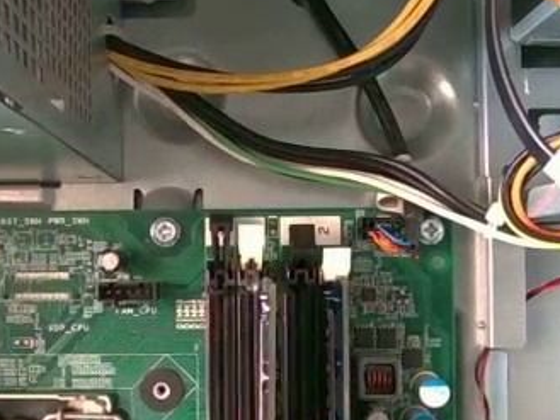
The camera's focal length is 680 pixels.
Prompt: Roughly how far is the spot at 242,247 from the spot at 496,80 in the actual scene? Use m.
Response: 0.071

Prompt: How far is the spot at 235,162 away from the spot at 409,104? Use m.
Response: 0.054

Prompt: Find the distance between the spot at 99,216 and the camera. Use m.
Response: 0.183

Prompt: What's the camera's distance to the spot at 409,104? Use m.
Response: 0.203

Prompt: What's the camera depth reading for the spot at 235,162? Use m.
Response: 0.195

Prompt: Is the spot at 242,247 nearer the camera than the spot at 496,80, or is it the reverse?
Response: spot at 496,80

